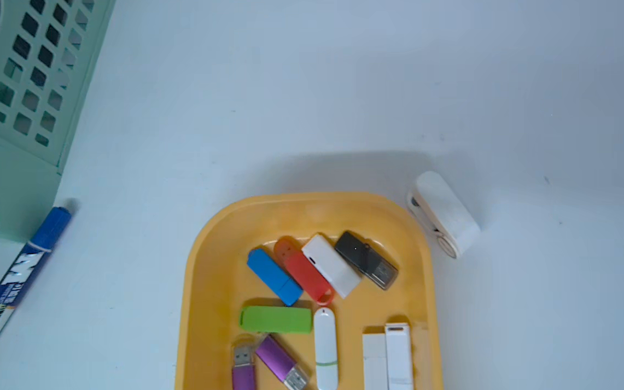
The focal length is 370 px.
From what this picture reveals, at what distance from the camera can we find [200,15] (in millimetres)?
397

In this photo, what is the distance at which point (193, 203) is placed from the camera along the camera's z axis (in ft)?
1.09

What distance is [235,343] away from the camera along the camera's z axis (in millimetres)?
289

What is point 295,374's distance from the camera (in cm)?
27.2

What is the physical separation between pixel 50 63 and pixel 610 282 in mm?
503

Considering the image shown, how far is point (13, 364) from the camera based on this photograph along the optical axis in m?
0.31

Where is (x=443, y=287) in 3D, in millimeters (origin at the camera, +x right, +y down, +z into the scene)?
(106, 70, 286)

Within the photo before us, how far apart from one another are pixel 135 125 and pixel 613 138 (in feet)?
1.42

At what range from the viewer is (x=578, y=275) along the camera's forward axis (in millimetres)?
276

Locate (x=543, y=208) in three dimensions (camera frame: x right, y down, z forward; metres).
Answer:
(0.193, 0.011, 0.295)

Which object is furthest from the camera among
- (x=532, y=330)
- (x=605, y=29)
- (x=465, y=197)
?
(x=605, y=29)

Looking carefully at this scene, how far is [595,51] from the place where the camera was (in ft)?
1.09

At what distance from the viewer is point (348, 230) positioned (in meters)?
0.30

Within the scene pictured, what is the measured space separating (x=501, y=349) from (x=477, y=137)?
6.54 inches

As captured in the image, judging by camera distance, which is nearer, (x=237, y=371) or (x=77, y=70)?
(x=237, y=371)

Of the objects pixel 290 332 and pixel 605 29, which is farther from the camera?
pixel 605 29

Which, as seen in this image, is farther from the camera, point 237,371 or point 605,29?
point 605,29

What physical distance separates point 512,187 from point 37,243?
1.336 feet

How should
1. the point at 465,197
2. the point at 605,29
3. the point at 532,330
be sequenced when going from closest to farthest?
1. the point at 532,330
2. the point at 465,197
3. the point at 605,29

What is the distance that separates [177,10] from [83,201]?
0.668 feet

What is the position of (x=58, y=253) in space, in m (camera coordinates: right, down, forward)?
(-0.221, 0.049, 0.334)

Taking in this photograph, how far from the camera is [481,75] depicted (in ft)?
1.11

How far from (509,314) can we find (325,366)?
0.484 ft
